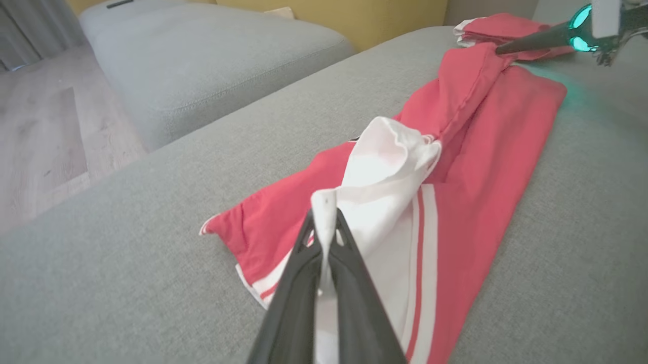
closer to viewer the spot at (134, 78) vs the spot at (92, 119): spot at (134, 78)
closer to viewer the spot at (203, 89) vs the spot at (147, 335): spot at (147, 335)
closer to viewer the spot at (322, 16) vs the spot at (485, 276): spot at (485, 276)
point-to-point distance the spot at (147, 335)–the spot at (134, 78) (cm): 65
